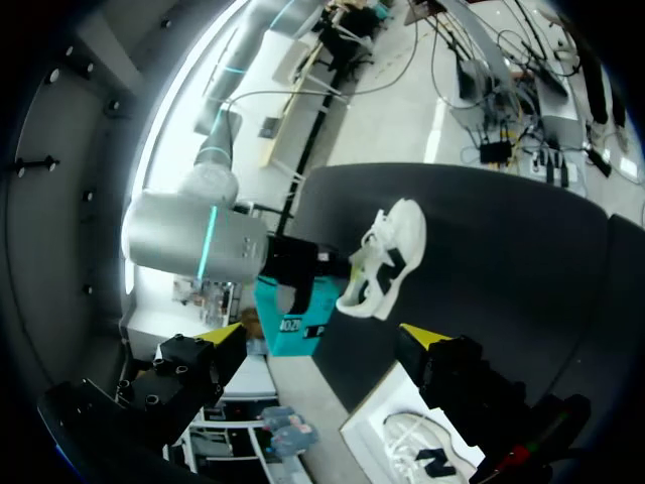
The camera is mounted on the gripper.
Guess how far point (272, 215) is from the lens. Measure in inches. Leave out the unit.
129.5
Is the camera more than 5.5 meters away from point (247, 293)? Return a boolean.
False
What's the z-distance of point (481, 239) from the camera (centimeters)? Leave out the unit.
31.3
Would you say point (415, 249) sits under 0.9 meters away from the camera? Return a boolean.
True
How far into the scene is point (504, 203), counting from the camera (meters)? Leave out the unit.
0.276
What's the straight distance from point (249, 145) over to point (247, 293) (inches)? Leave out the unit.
95.9
